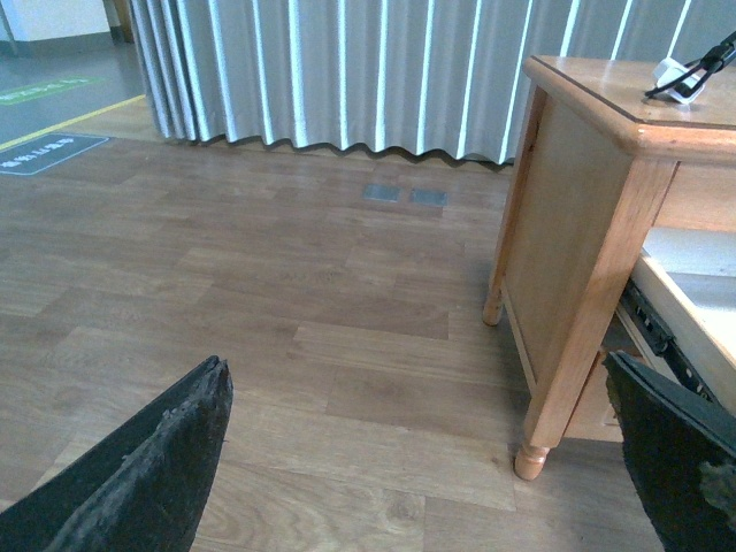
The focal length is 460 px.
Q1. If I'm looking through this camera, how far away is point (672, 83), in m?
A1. approximately 0.402 meters

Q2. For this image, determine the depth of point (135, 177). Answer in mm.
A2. approximately 1588 millimeters

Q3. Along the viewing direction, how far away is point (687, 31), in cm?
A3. approximately 141.1 centimeters

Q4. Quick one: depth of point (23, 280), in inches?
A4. approximately 41.2 inches

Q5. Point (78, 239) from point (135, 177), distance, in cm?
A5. approximately 45.8 centimeters

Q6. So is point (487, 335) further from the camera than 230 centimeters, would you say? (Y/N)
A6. N

